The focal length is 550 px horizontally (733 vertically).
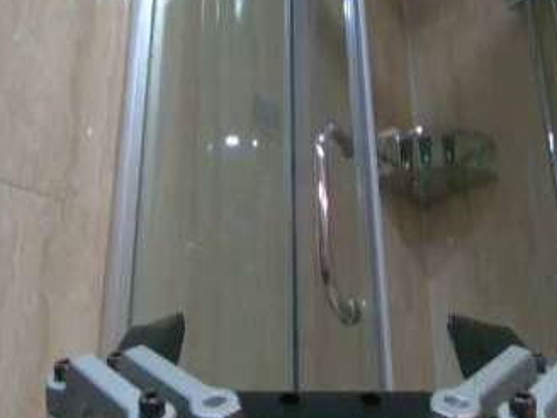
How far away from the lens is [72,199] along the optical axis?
82.6 centimetres

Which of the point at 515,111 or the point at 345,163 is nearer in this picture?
the point at 345,163

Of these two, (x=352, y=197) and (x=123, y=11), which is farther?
(x=123, y=11)

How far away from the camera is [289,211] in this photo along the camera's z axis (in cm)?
57.7

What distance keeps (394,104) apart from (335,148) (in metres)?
0.950

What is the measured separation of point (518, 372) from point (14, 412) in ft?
2.340

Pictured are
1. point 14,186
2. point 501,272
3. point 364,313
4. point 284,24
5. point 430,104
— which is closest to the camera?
point 364,313

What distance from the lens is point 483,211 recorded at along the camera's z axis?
1319 mm

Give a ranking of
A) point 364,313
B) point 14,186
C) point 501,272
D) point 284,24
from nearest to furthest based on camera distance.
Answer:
point 364,313
point 284,24
point 14,186
point 501,272

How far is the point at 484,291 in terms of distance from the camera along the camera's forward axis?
1.281 m

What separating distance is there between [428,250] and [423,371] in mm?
237

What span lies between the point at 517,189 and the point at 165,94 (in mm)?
814

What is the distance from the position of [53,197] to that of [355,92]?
0.477m

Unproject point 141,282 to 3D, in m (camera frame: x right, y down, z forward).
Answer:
(-0.202, 0.081, 0.833)

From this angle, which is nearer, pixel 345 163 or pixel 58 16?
pixel 345 163

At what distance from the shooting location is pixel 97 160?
34.14 inches

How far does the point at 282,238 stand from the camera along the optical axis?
583 millimetres

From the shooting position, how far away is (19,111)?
0.803 meters

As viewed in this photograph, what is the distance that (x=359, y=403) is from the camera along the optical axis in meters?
0.135

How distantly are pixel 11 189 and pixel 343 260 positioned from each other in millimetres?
498

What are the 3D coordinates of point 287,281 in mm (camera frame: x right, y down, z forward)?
(10, 53, 561)

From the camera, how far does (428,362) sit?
1.325 metres

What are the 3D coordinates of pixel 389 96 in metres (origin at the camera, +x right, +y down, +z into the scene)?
(0.299, -0.227, 1.461)
